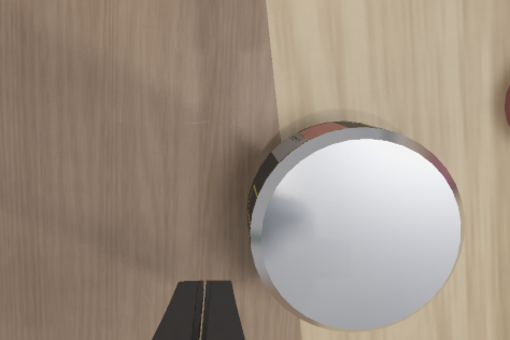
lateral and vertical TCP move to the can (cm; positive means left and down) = [-5.7, -1.5]
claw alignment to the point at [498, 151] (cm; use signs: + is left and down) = [-13.5, -3.3]
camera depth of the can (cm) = 14.5
